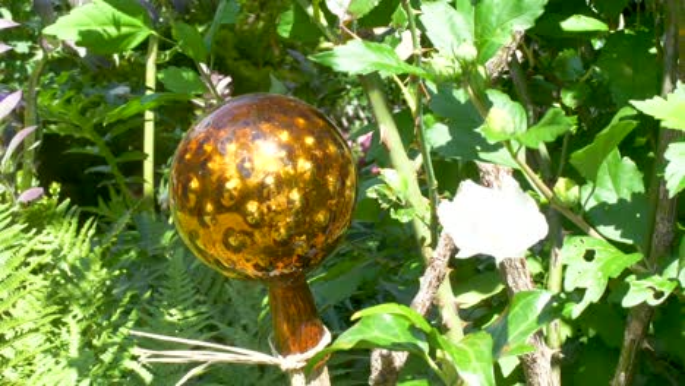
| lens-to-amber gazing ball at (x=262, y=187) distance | 1009 mm |
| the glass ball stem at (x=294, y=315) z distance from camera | 1068 mm |
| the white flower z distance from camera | 986 mm |
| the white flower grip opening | 69 mm |
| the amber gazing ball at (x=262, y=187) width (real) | 121 mm |
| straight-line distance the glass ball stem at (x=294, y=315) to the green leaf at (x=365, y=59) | 191 mm |
